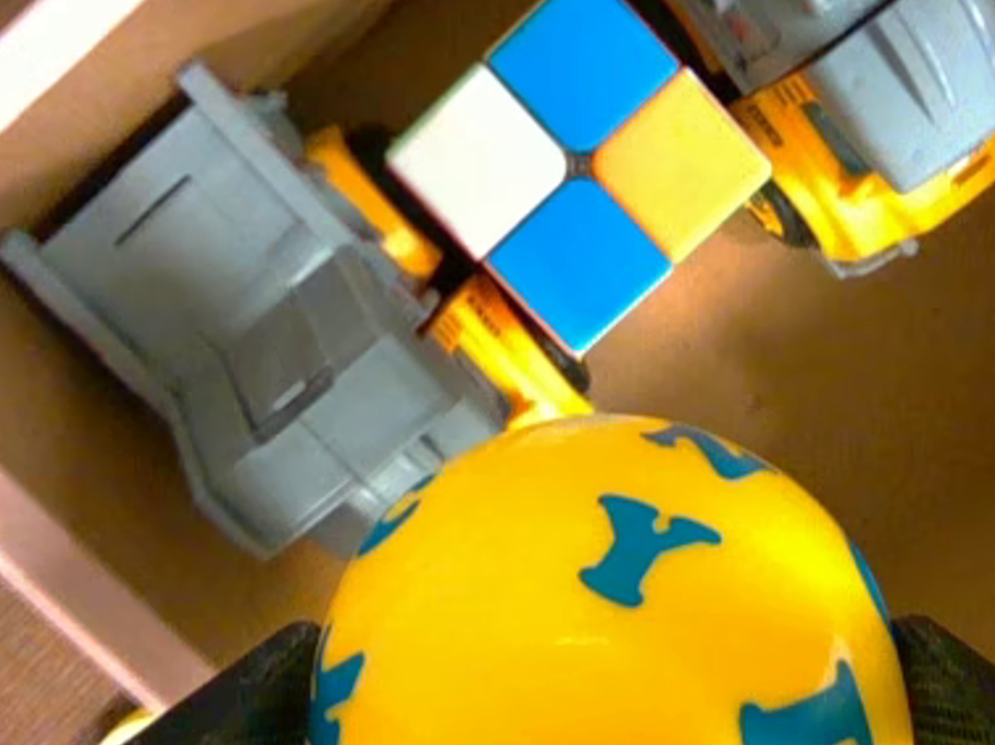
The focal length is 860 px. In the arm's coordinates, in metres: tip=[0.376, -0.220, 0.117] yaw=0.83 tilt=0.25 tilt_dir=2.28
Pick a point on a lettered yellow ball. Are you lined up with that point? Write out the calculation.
Lettered yellow ball: pixel (609, 667)
Spot straight below the gripper: (606, 665)
Offset right in the image ≈ -0.001 m
Offset up in the image ≈ 0.011 m
Image right, in the arm's axes = (cos(yaw), sin(yaw)) = (cos(0.83), sin(0.83)) = (0.675, 0.738)
Image up, in the arm's axes = (-sin(yaw), cos(yaw)) = (-0.738, 0.675)
Move = offset right * image right + offset up * image up = -0.001 * (0.675, 0.738) + 0.011 * (-0.738, 0.675) = (-0.009, 0.007) m
New position = tip + move = (0.376, -0.220) + (-0.009, 0.007) = (0.367, -0.213) m
Length of the move = sqrt((-0.009)^2 + 0.007^2) = 0.011 m
Lined up (within 0.02 m)? 0.011 < 0.02, so yes
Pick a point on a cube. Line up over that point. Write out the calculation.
Cube: pixel (575, 264)
Spot straight below the gripper: (606, 665)
Offset right in the image ≈ -0.005 m
Offset up in the image ≈ 0.038 m
Image right, in the arm's axes = (cos(yaw), sin(yaw)) = (cos(0.83), sin(0.83)) = (0.675, 0.738)
Image up, in the arm's axes = (-sin(yaw), cos(yaw)) = (-0.738, 0.675)
Move = offset right * image right + offset up * image up = -0.005 * (0.675, 0.738) + 0.038 * (-0.738, 0.675) = (-0.031, 0.022) m
New position = tip + move = (0.376, -0.220) + (-0.031, 0.022) = (0.345, -0.198) m
Length of the move = sqrt((-0.031)^2 + 0.022^2) = 0.038 m
Lined up already (within 0.02 m)? 0.038 >= 0.02, so no
